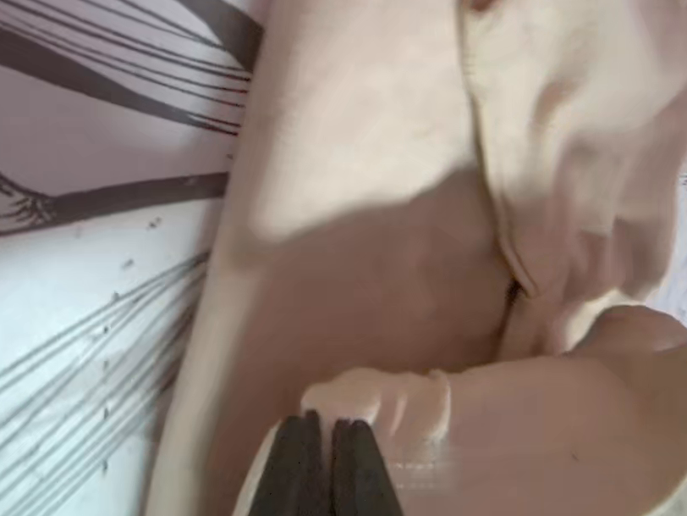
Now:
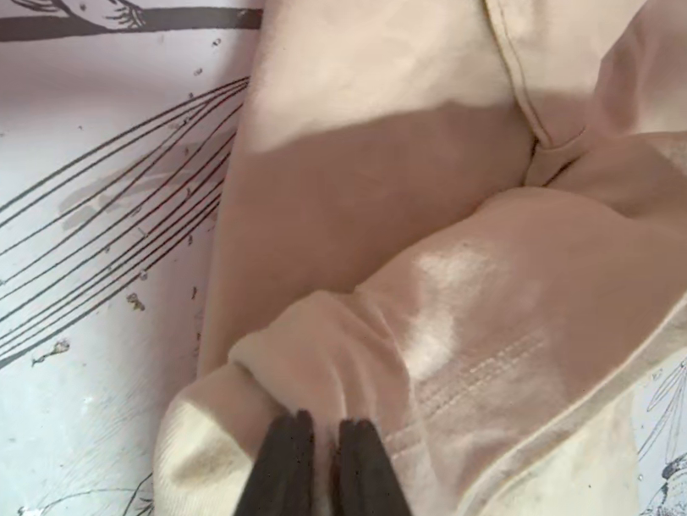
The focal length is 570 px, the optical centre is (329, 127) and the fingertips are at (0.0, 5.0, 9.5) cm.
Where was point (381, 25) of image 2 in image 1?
[369, 190]
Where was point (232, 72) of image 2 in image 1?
[174, 256]
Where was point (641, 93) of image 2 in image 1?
[611, 223]
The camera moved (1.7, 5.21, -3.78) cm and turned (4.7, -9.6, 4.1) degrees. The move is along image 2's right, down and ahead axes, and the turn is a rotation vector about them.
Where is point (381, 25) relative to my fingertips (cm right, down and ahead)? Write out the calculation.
In image 1: (369, 190)
Lens distortion: small
Corrected for the turn = (369, 190) rotated by (-4.7, 9.6, -4.1) degrees = (475, 234)
Shift in y = 234 - 25 = 209 px
Pixels from centre = 234 - 127 = 107 px
Depth = (focal length · move down - pixels from centre · move ahead) / shift = (570 · 5.21 - 107 · (-3.78)) / 209 = (2969.7 - (-404.46)) / 209 = 3374.16 / 209 = 16.1 cm
Right of the camera ≈ 1.5 cm
Down from the camera ≈ -2.7 cm
Offset = (right, down, depth) - fingertips = (1.5, -2.7, 16.1) - (0.0, 5.0, 9.5) = (1.5, -7.7, 6.6) cm
If I closed now, would that point be between the fingertips? no
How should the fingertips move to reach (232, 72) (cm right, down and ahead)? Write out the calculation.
In image 1: (174, 256)
Lens distortion: small
Corrected for the turn = (174, 256) rotated by (-4.7, 9.6, -4.1) degrees = (282, 309)
Shift in y = 309 - 72 = 237 px
Pixels from centre = 309 - 127 = 182 px
Depth = (focal length · move down - pixels from centre · move ahead) / shift = (570 · 5.21 - 182 · (-3.78)) / 237 = (2969.7 - (-687.96)) / 237 = 3657.66 / 237 = 15.4 cm
Right of the camera = (x - centre x) · depth / focal length = (232 - 329) · 15.4 / 570 = -2.6 cm
Down from the camera = (y - centre y) · depth / focal length = (72 - 127) · 15.4 / 570 = -1.5 cm
Offset = (right, down, depth) - fingertips = (-2.6, -1.5, 15.4) - (0.0, 5.0, 9.5) = (-2.6, -6.5, 5.9) cm
If I closed now, would that point be between the fingertips? no
